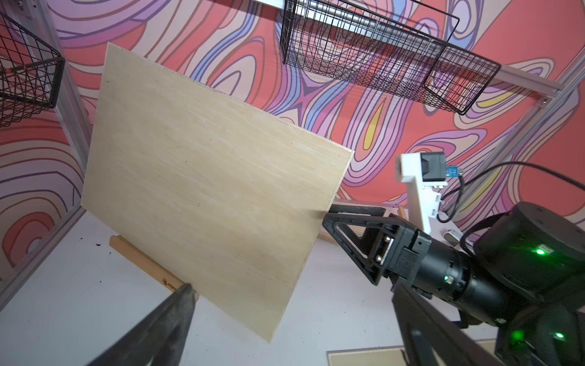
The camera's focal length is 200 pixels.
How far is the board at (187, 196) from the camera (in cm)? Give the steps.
Actual size ≈ 27.8 cm
Edges: (158, 263), (231, 97)
Size in pixels = √((231 − 158)² + (263 − 97)²) = 181 px
Distance = focal length × actual size ÷ size in pixels = 200 × 27.8 ÷ 181 = 30.7 cm
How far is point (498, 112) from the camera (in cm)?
61.6
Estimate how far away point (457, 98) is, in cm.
56.9
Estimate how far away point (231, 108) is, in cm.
27.2
